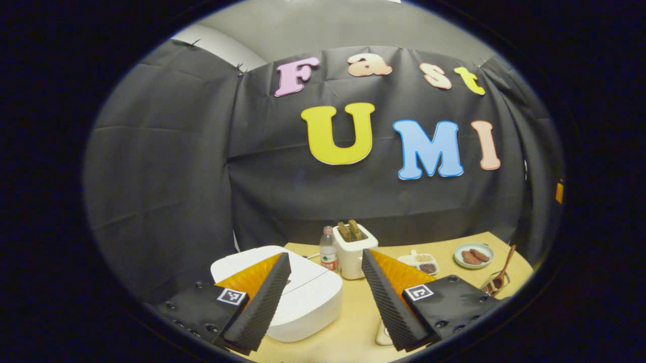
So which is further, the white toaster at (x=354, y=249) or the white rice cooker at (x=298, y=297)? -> the white toaster
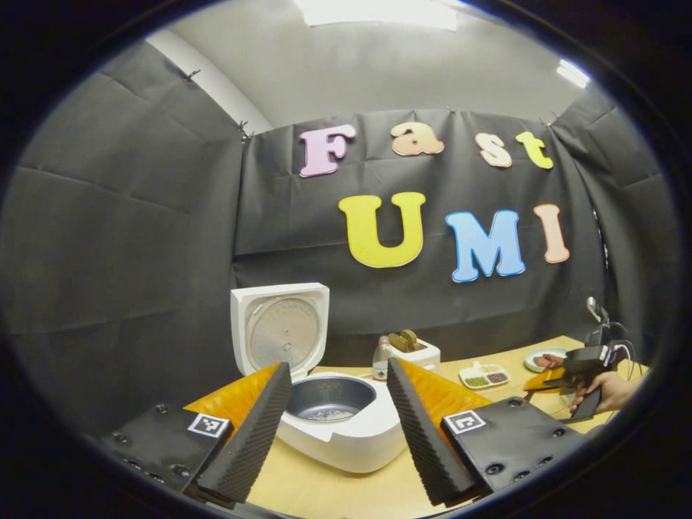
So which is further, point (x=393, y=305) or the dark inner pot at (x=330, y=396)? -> point (x=393, y=305)
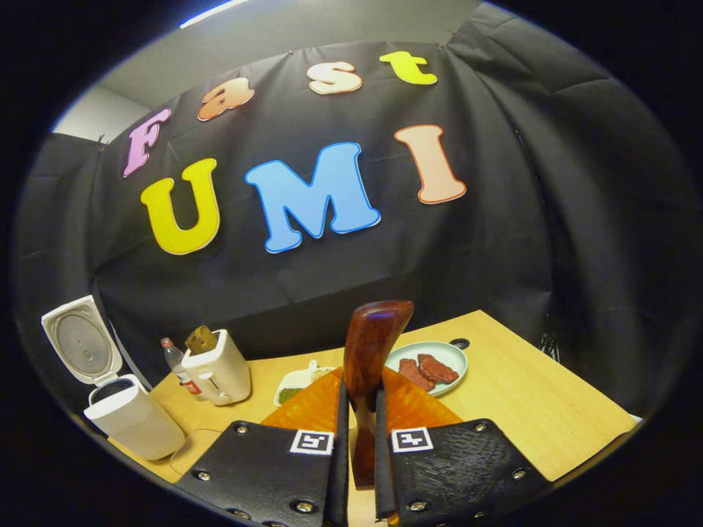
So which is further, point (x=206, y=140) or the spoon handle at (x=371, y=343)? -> point (x=206, y=140)
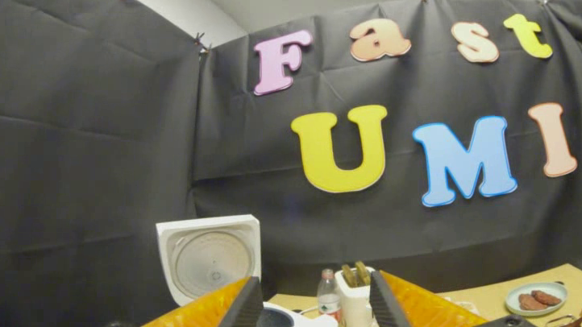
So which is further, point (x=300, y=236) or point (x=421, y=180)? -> point (x=300, y=236)
